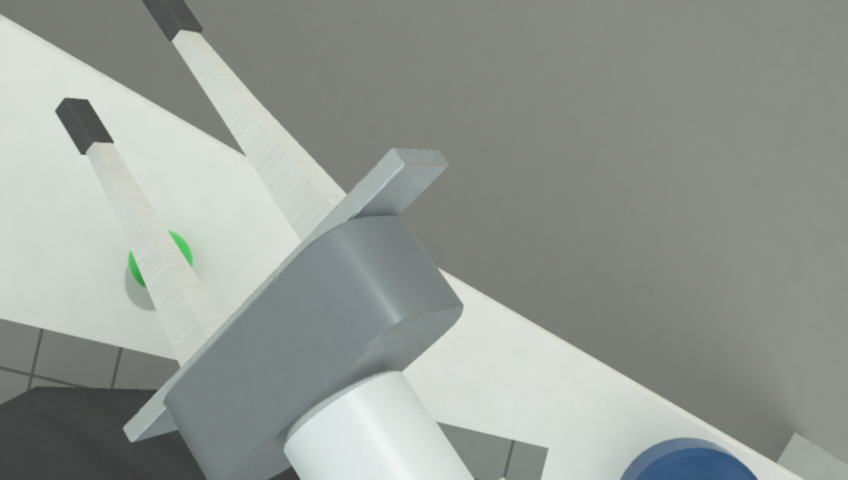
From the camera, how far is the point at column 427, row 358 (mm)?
About 677 mm.

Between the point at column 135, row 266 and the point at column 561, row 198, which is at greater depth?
The point at column 561, row 198.

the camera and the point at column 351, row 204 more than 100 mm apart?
Yes.

